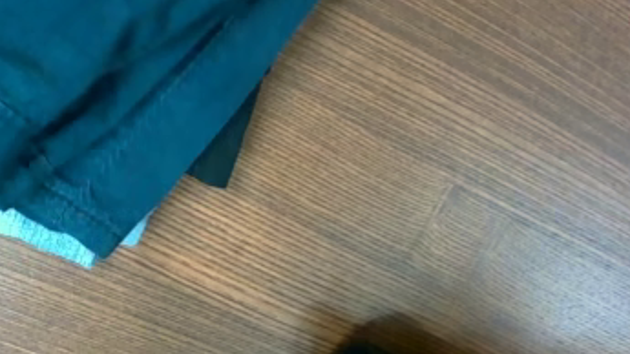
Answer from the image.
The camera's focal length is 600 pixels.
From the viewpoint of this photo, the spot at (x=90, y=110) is 173 millimeters away.
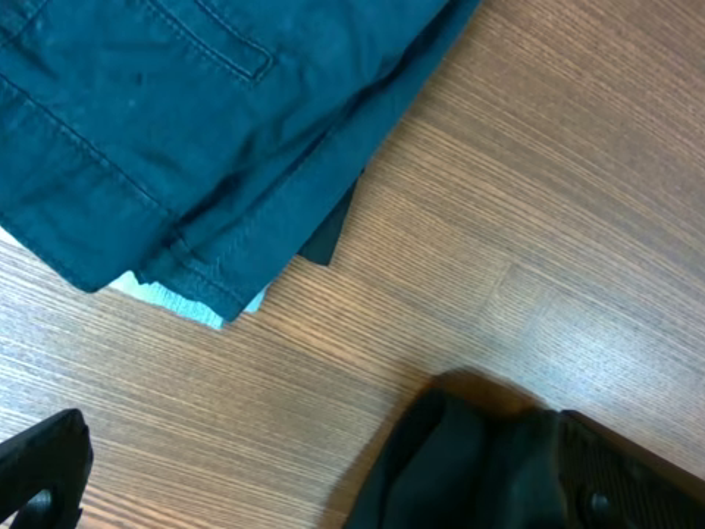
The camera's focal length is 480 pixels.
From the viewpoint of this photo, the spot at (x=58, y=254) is 153 millimeters away.
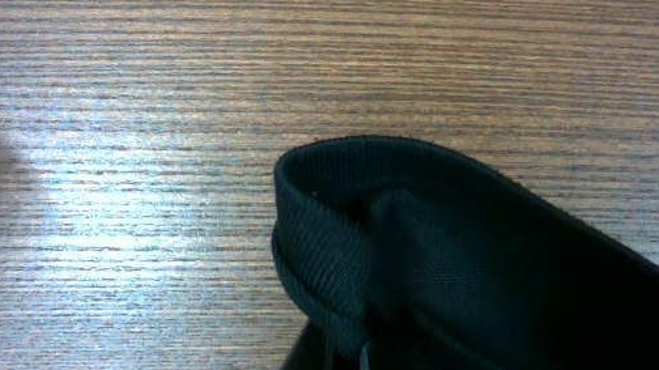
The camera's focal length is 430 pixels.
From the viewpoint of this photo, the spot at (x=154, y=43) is 115 millimeters away.
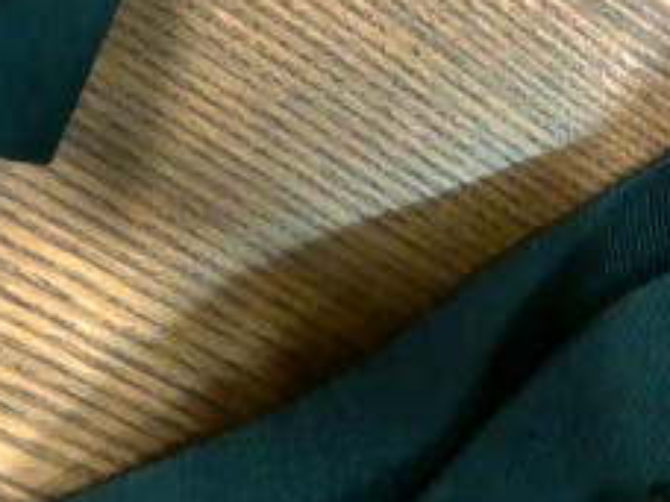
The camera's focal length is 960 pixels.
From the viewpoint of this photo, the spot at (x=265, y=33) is 121 millimeters away.
